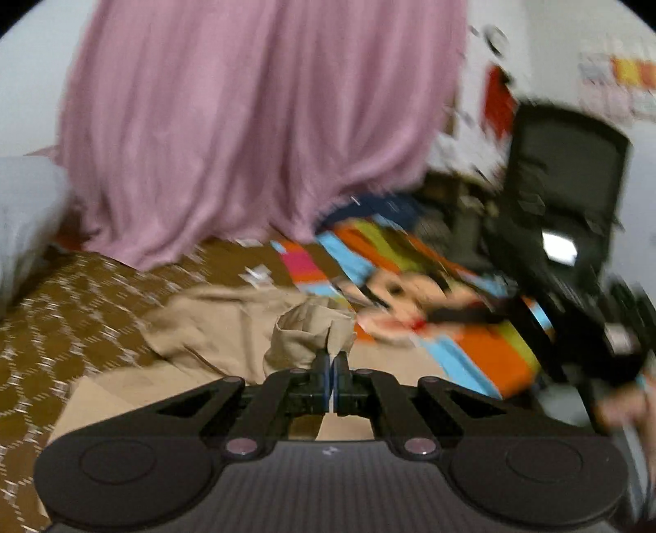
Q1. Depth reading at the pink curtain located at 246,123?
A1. 92.2 centimetres

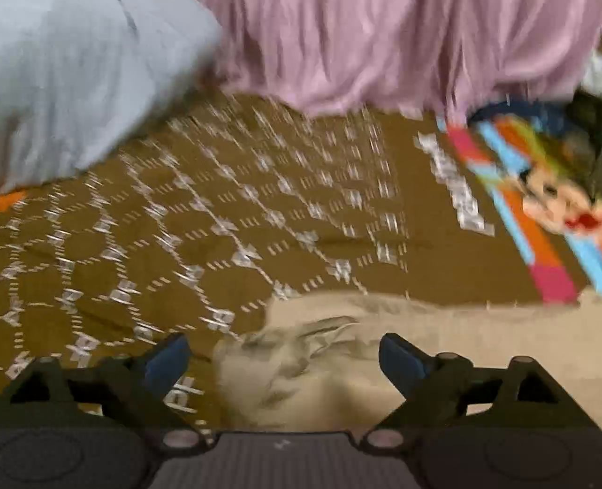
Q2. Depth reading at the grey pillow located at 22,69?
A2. 37.7 centimetres

